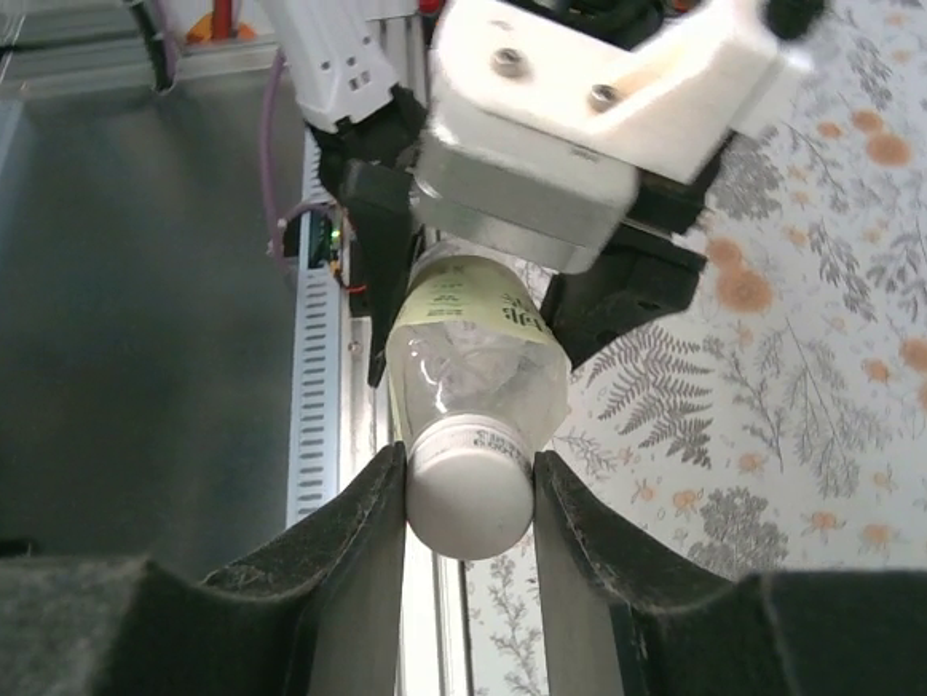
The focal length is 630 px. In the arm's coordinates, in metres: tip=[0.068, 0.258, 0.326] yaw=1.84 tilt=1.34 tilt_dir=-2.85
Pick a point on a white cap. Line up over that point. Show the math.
White cap: pixel (468, 474)
Where the gripper would land: (516, 618)
Error right in the picture ≈ 0.002 m
Error up in the picture ≈ -0.011 m (as if seen from straight overhead; perspective puts the point's pixel above the landing spot)
Picture right, in the arm's axes = (cos(yaw), sin(yaw)) = (cos(1.84), sin(1.84)) = (-0.266, 0.964)
Picture up, in the arm's axes = (-sin(yaw), cos(yaw)) = (-0.964, -0.266)
Move = error right × picture right + error up × picture up = 0.002 × (-0.266, 0.964) + (-0.011) × (-0.964, -0.266) = (0.010, 0.005) m
Goal = tip + move = (0.068, 0.258) + (0.010, 0.005) = (0.078, 0.263) m
Length of the move = √(0.010² + 0.005²) = 0.011 m
Lined up to begin with (within 0.02 m)? 0.011 < 0.02, so yes
